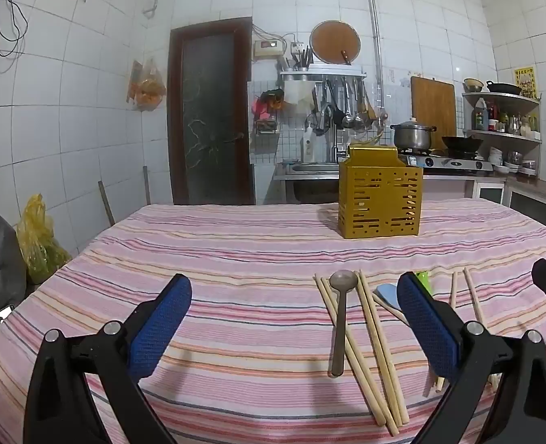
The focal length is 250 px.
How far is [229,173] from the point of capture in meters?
1.79

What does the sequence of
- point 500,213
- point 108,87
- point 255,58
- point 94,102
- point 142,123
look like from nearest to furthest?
point 500,213
point 94,102
point 108,87
point 255,58
point 142,123

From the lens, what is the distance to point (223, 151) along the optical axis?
68.40 inches

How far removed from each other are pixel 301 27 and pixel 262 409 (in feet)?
6.47

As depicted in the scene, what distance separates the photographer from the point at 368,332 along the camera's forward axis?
21.2 cm

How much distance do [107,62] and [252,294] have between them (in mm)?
1721

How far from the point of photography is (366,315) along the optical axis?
234 mm

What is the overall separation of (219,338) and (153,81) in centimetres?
183.2

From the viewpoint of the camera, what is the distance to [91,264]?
33.0cm

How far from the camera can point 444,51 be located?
4.349ft

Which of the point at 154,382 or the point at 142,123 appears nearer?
the point at 154,382

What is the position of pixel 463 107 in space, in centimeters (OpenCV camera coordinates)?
(157.2, -93.4, 146.7)

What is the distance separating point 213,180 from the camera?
71.40 inches

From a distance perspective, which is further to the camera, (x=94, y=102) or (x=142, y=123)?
(x=142, y=123)

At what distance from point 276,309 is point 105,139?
158.3 centimetres

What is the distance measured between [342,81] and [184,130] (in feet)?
3.89

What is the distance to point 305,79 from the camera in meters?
1.45

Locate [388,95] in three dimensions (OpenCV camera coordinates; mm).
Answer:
(822, -906, 1496)

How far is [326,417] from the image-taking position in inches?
5.18

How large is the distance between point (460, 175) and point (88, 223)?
2.15 meters

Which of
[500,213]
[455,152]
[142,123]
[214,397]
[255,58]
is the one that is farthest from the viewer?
[142,123]

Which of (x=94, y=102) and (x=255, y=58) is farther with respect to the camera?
(x=255, y=58)

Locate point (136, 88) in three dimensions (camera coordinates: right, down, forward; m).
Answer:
(-1.021, -0.949, 1.438)
